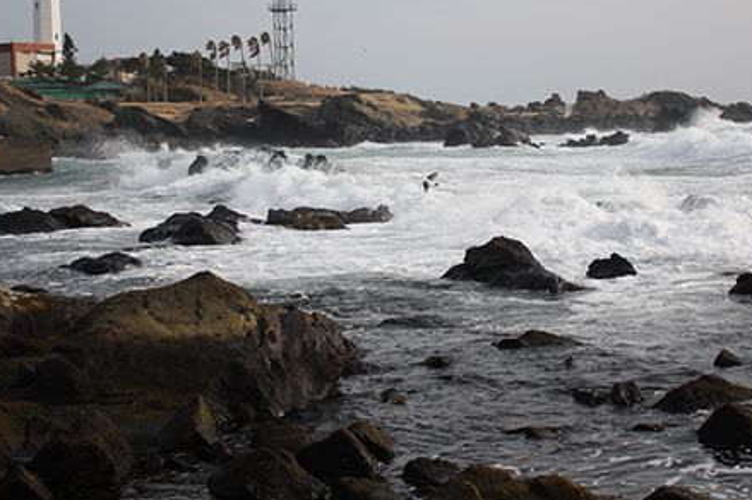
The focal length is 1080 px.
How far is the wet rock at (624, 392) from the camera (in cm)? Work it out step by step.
Opposite edges: (608, 395), (643, 395)
Physical span: about 33.8 cm
Span in pixels = 643 - 608 = 35 px
Distance = focal length * physical span / span in pixels = 1080 * 33.8 / 35 = 1043.0 cm
